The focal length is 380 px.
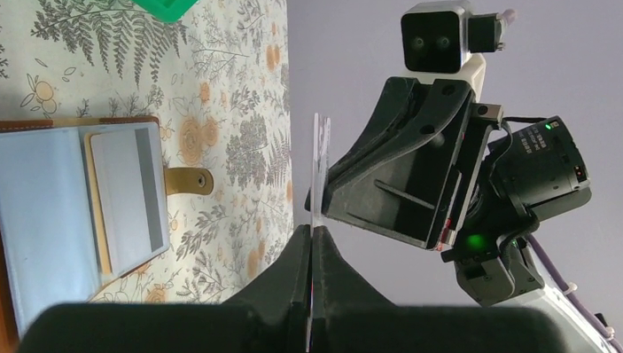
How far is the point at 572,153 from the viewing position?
261 mm

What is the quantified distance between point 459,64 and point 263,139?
343 mm

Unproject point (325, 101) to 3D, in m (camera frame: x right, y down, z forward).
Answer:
(0.027, -0.142, 0.729)

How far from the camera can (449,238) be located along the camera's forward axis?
0.220 meters

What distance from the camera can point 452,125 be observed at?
0.721 feet

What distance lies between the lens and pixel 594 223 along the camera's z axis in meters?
0.669

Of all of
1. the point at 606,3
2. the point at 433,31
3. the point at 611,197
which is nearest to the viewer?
the point at 433,31

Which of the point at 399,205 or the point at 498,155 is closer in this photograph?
the point at 399,205

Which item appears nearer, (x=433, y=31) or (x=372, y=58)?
(x=433, y=31)

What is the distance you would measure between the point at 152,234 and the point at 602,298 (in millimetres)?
789

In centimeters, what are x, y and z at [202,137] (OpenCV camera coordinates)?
(-10.4, -3.7, 36.7)

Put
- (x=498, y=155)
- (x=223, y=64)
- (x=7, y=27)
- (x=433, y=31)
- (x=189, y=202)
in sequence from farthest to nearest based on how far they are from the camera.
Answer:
1. (x=223, y=64)
2. (x=189, y=202)
3. (x=498, y=155)
4. (x=433, y=31)
5. (x=7, y=27)

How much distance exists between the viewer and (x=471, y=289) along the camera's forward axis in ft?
1.051

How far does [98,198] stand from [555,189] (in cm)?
30.5

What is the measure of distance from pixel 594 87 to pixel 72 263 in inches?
30.35

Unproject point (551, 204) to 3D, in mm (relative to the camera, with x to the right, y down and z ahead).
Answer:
(184, 21, 287)

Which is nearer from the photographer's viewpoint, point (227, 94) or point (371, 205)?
point (371, 205)

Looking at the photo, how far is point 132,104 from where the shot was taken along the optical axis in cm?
26.5

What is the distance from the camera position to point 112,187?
23.0 cm

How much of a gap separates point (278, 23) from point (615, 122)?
0.592 meters

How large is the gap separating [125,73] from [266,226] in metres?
0.343

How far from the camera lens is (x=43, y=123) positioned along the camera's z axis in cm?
18.6

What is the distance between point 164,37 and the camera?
304 mm
